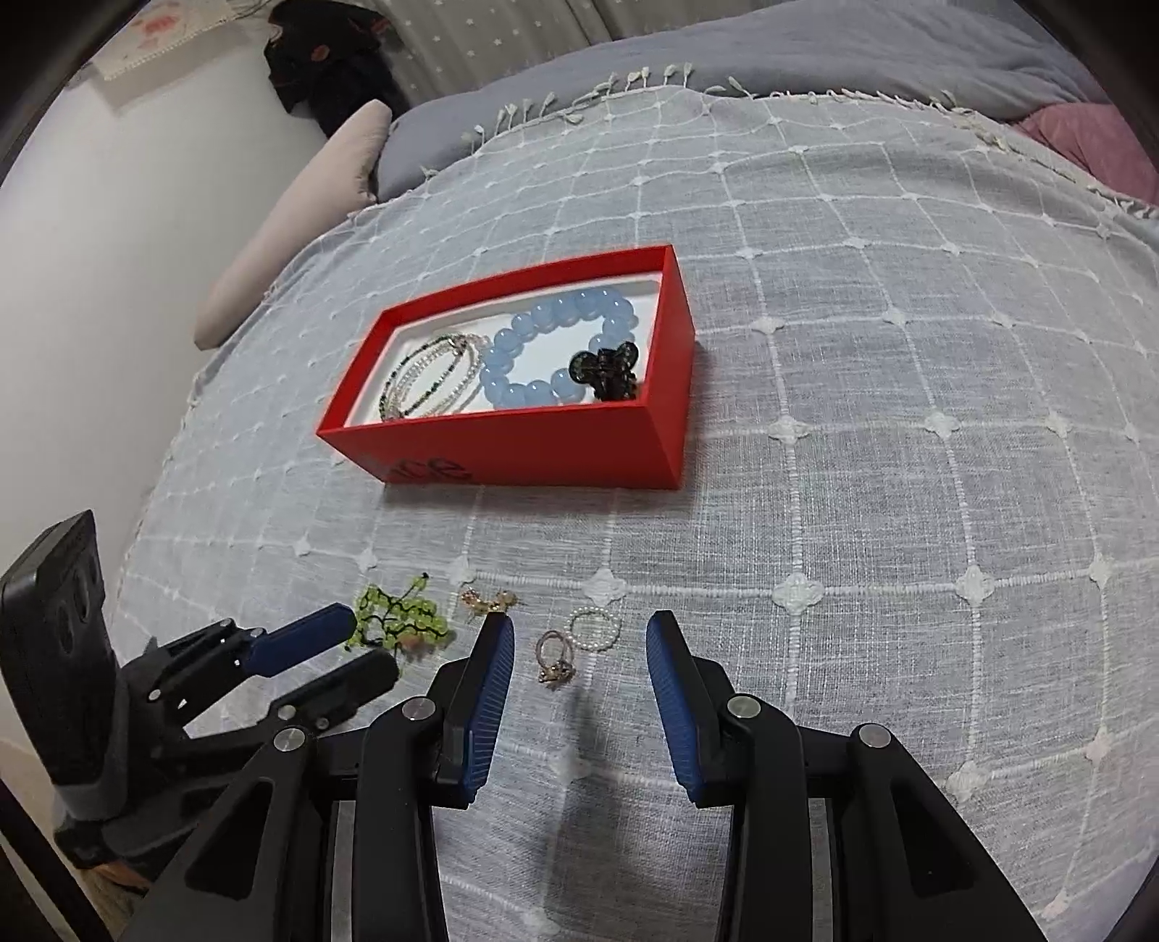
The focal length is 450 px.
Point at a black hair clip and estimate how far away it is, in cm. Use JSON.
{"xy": [605, 371], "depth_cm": 15.1}
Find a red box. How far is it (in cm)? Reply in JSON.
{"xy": [589, 443], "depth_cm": 16.0}
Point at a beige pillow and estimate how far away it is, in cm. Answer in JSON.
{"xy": [332, 188], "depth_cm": 59.0}
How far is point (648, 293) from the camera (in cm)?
17.5
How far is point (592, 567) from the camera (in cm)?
17.7
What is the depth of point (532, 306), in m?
0.20
